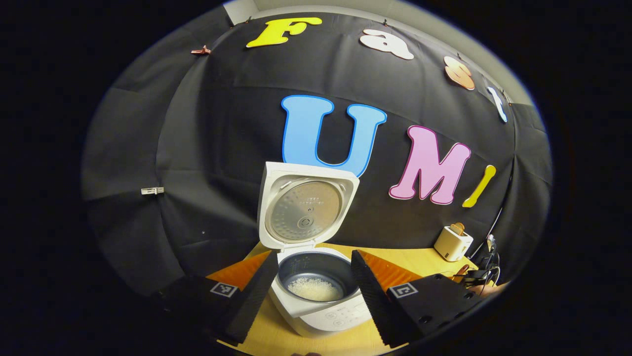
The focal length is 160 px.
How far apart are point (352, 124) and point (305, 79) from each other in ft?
0.75

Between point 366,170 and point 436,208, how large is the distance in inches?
16.37

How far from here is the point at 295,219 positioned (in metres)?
0.37

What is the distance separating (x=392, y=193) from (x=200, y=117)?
80.7cm

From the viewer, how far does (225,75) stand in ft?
1.27

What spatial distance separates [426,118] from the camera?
0.42 m

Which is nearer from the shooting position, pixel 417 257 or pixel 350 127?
pixel 350 127

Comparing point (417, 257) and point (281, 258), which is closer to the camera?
point (281, 258)

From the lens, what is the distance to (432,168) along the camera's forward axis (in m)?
0.48

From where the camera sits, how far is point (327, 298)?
329mm

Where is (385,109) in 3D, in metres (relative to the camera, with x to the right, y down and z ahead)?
(0.224, -0.269, 0.425)

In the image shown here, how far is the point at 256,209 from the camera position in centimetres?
59.8

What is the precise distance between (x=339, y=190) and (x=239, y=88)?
515 mm

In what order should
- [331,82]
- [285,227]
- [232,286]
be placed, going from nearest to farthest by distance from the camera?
[232,286], [285,227], [331,82]

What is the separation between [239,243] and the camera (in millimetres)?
668

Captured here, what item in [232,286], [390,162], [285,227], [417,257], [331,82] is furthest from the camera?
[417,257]

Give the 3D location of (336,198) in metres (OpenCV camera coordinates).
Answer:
(0.051, 0.046, 0.397)

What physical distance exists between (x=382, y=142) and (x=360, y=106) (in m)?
0.15

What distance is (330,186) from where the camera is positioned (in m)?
0.37

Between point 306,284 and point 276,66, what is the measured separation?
2.603 ft

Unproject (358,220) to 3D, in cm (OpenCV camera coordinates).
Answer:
(16.7, 17.2, 59.3)

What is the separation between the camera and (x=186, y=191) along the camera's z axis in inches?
19.04

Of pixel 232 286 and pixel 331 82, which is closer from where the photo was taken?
pixel 232 286
